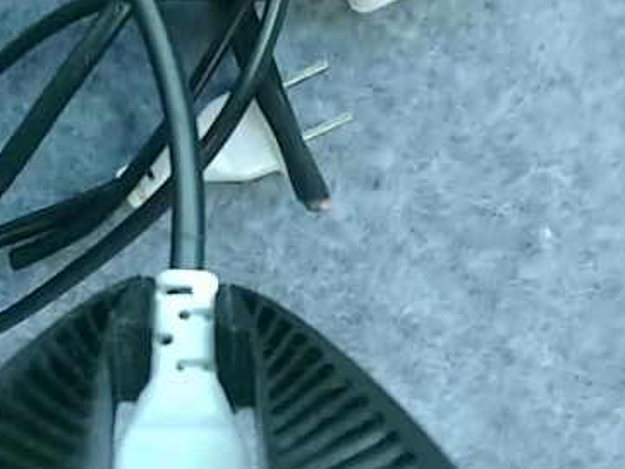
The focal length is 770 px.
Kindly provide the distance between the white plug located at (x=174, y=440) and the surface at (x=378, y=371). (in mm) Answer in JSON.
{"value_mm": 90}
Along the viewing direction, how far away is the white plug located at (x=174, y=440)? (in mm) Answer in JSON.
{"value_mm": 105}
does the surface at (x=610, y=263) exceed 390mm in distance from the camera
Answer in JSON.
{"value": false}
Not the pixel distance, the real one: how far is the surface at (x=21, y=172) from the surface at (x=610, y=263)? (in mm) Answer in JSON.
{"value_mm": 139}
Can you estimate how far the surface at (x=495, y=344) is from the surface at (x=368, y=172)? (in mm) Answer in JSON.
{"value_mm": 51}
